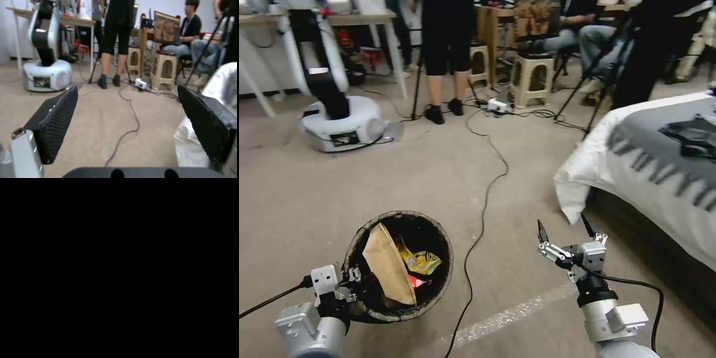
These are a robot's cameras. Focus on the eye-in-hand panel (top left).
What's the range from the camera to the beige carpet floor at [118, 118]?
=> About 1.14 m.
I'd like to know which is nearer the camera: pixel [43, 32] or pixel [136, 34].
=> Looks like pixel [43, 32].
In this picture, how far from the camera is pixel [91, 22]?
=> Looks like 2.26 m.
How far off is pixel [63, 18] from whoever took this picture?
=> Somewhere near 2.09 m.
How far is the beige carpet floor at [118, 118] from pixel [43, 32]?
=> Around 1.08 m, point to point.
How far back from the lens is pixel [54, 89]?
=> 1.41 m or so.
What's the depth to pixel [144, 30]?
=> I'd say 2.71 m.
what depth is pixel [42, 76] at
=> Looks like 1.34 m.
